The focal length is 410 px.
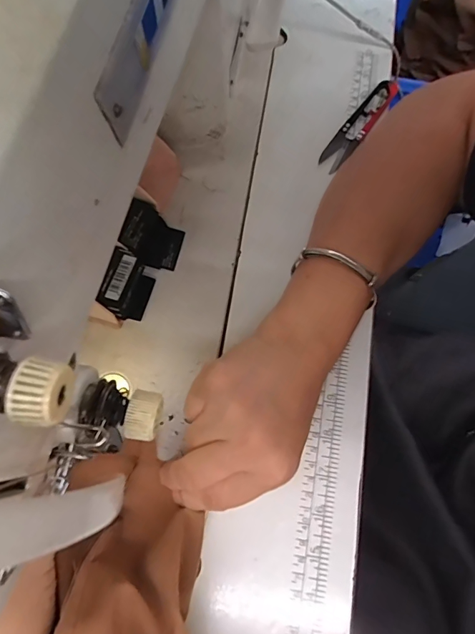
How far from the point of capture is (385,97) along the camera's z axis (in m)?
0.37

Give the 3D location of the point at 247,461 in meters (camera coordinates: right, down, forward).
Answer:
(0.006, 0.077, 0.218)

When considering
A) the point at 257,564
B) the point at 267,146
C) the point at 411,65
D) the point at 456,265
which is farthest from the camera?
the point at 456,265

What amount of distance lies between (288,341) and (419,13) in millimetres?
576

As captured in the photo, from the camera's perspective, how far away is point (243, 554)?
270 mm

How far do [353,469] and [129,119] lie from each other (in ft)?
0.85

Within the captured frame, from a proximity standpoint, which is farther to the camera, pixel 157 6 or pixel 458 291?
pixel 458 291

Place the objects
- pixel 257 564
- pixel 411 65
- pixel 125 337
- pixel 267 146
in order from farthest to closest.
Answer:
pixel 411 65 > pixel 267 146 > pixel 125 337 > pixel 257 564

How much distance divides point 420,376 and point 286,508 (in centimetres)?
26.6

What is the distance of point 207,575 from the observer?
264 mm

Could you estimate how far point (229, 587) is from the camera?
263 millimetres

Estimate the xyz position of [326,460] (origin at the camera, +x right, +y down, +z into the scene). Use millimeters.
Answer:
(63, 101, 289)

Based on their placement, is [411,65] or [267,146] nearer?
[267,146]

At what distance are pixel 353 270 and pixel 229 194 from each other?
0.432 feet

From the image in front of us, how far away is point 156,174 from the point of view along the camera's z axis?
32.2 centimetres

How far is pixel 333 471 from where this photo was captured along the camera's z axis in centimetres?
28.7

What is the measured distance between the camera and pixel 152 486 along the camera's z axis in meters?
0.28

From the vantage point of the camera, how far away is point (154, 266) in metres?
0.32

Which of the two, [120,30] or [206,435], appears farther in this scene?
[206,435]

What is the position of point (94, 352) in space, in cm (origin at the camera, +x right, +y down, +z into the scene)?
(-10.7, 2.6, 30.4)

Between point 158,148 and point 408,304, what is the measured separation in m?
0.83

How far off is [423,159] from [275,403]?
0.21m

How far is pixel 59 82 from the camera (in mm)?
114
